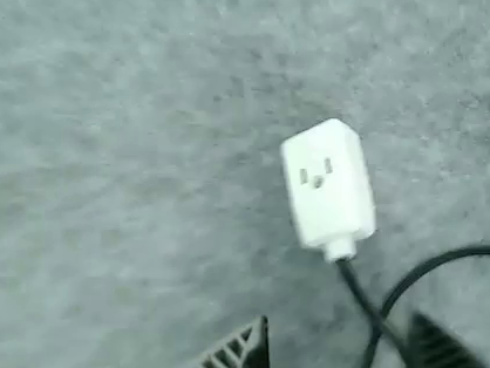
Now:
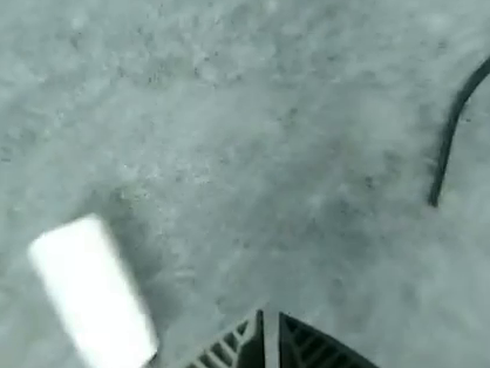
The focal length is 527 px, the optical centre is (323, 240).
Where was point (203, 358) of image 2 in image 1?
on the gripper
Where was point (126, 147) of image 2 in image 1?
[100, 246]
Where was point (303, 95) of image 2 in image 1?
[270, 239]
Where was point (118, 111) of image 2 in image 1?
[103, 215]
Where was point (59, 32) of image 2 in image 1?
[70, 137]
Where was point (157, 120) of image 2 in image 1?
[136, 230]
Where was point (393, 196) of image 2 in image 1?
[330, 342]
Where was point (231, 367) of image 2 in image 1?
on the gripper
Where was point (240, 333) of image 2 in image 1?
on the gripper
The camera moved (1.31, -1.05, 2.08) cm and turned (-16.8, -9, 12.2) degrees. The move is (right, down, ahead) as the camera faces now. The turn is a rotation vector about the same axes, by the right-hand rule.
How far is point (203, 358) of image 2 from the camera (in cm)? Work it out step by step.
Match in image 1: it moves with the camera, so can't triangulate
Depth by eye ≈ 10.9 cm
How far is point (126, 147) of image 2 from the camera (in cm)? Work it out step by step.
Match in image 1: (100, 246)
Lens distortion: small
With the camera's turn undone = (100, 246) rotated by (16.8, 9, -12.2) degrees = (177, 130)
Parallax in x = 177 − 126 = 51 px
Pixels from centre = 177 − 323 = -146 px
Depth = (focal length × move right − pixels from centre × move ahead) / parallax = (527 × 1.31 − (-146) × 2.08) / 51 = (690.37 − (-303.68)) / 51 = 994.05 / 51 = 19.5 cm
